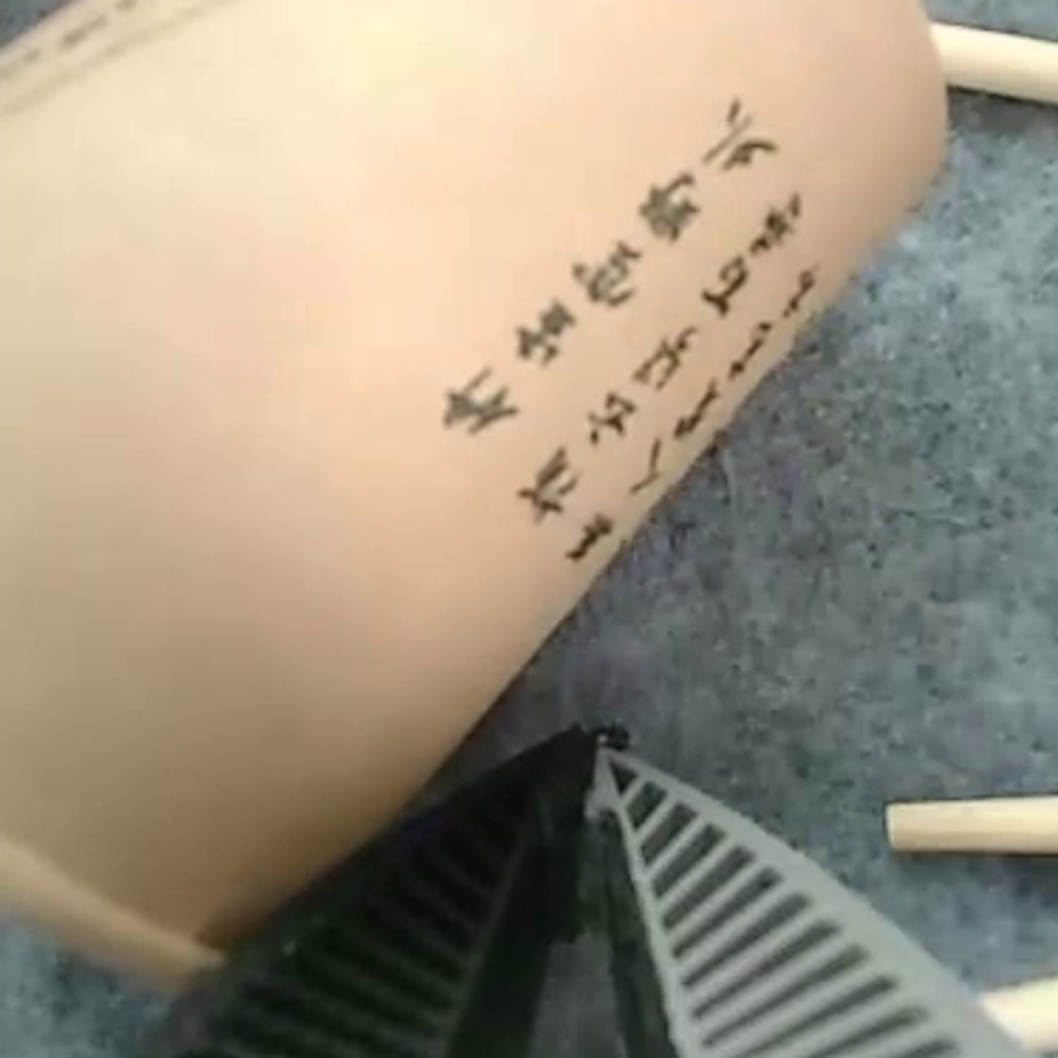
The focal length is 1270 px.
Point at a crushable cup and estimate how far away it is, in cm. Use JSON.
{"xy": [199, 403], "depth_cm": 7.8}
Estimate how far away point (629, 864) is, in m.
0.103
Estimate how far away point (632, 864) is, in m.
0.103
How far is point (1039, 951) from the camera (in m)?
0.128
